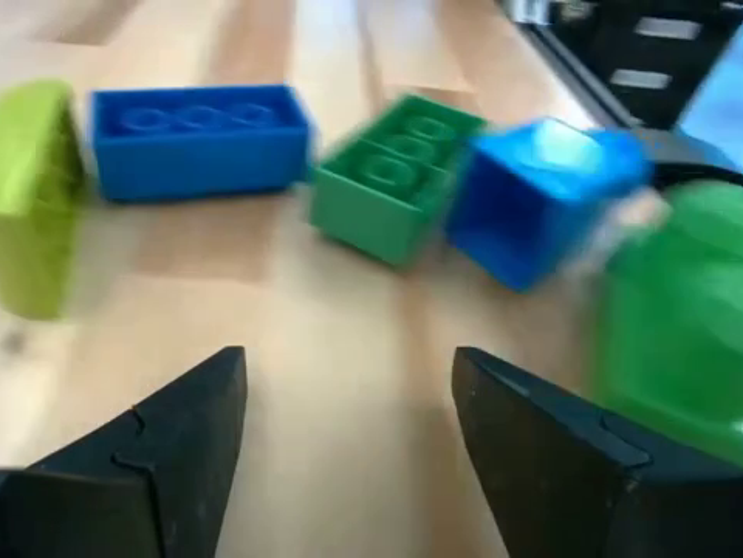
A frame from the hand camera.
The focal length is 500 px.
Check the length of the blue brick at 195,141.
I'd say 6.1 cm.
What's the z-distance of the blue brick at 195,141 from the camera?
It's 14.2 cm away.
